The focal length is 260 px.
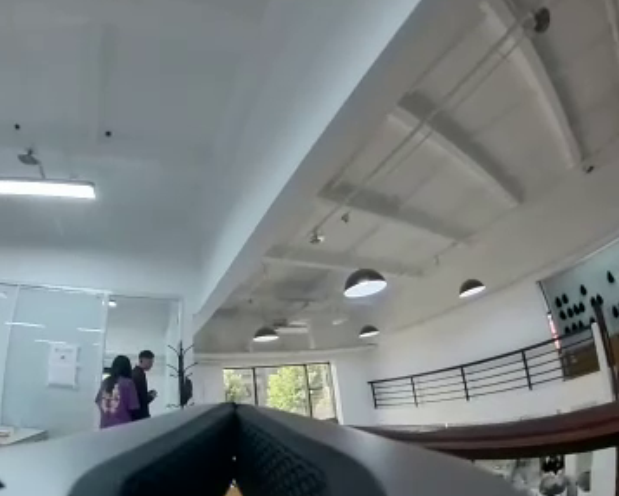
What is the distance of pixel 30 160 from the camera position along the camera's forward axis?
1.333 m

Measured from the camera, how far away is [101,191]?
2.721m

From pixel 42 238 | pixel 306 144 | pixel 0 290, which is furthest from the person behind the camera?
pixel 42 238

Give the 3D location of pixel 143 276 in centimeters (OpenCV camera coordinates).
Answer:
(-212.3, 33.8, 291.3)

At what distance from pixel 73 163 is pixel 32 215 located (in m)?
1.032

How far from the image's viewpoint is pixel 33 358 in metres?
1.693

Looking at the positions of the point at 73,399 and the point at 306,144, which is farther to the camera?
the point at 73,399

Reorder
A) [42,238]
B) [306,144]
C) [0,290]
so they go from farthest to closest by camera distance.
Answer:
1. [42,238]
2. [0,290]
3. [306,144]

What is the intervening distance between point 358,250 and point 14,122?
18.983 feet

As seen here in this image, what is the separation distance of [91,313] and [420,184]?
502.7 centimetres

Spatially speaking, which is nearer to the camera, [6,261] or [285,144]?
[285,144]

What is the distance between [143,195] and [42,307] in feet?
6.394

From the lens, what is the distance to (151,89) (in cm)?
214.0

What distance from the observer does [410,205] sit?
4.637m

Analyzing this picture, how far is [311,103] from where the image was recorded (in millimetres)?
1367

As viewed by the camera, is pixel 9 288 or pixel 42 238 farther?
pixel 42 238

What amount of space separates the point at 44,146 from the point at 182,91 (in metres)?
1.792

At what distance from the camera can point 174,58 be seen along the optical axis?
78.56 inches

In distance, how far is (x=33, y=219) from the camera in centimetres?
228.8

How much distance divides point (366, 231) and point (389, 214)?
62.8 centimetres

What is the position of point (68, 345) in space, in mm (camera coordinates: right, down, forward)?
(-2641, 1066, 2001)

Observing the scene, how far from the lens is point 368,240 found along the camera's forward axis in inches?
203.78

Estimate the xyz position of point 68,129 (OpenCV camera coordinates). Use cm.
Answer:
(-250.0, -142.3, 200.4)
